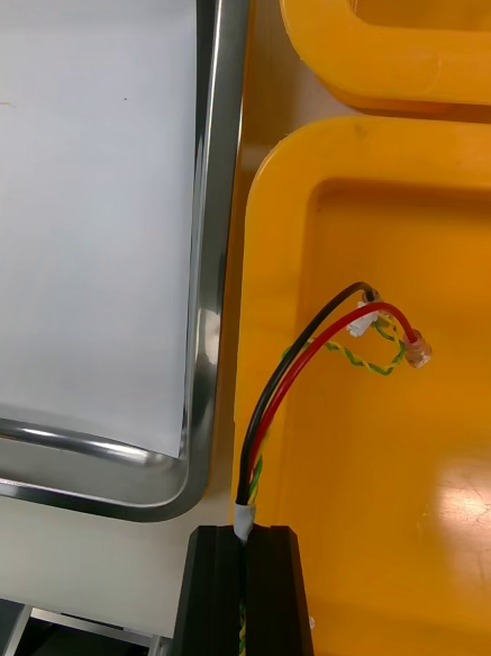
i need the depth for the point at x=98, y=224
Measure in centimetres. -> 19.8 centimetres
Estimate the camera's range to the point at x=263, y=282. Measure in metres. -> 0.131 metres
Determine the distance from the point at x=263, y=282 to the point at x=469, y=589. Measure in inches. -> 8.5 inches
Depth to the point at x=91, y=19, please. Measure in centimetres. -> 17.0 centimetres
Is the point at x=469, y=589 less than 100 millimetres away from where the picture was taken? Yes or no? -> no
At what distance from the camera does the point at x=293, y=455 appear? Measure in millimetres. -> 224 millimetres
